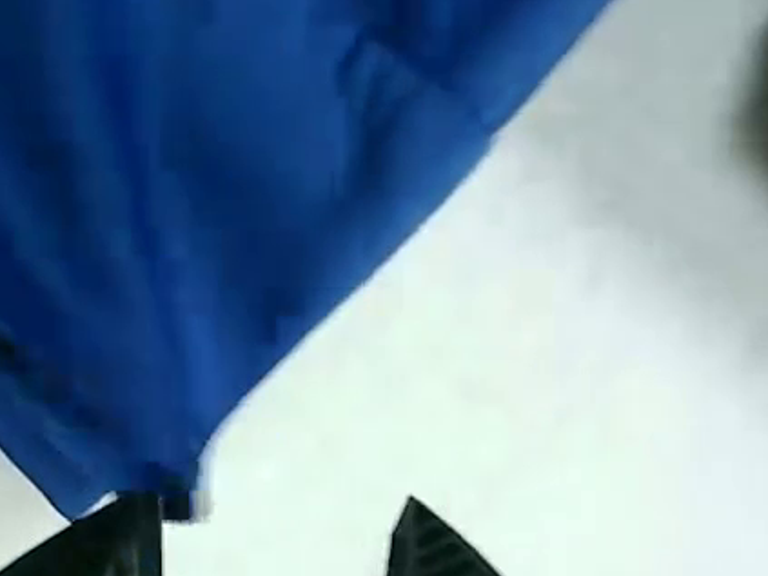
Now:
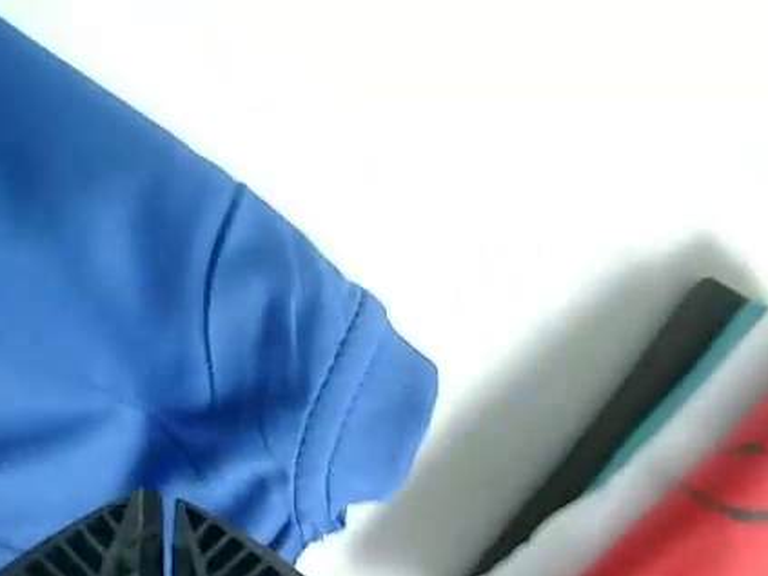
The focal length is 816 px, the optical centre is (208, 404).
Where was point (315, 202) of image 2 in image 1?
out of view
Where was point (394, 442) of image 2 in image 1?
out of view
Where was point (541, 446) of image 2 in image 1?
out of view
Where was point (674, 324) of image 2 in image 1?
out of view
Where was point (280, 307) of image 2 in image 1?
out of view
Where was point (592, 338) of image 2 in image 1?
out of view
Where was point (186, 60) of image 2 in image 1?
out of view
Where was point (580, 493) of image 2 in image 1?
out of view
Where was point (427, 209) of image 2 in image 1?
out of view
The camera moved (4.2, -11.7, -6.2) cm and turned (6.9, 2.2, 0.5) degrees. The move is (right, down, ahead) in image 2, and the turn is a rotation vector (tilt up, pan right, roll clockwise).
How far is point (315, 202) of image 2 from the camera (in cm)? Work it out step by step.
Match in image 1: out of view, so can't triangulate
Depth ≈ 20.5 cm
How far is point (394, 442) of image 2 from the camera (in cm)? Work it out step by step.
Match in image 1: out of view, so can't triangulate
Depth ≈ 20.7 cm
